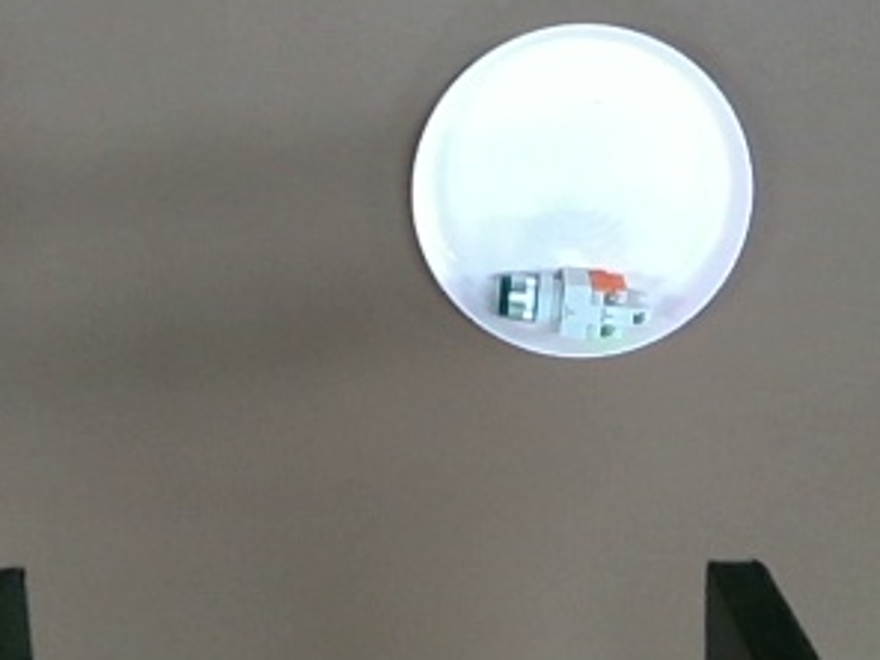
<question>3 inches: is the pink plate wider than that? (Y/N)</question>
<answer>Y</answer>
